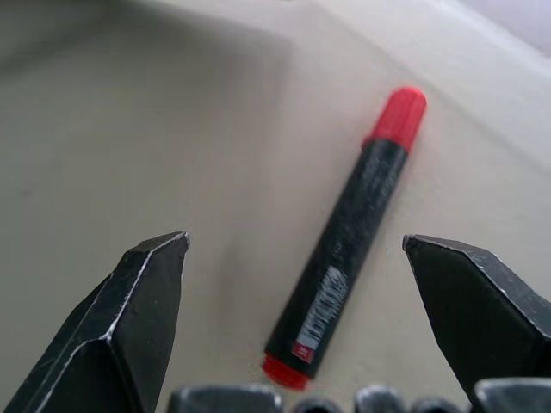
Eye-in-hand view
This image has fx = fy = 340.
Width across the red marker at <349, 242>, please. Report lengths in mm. approximately 19 mm
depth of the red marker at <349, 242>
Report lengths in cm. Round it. approximately 13 cm
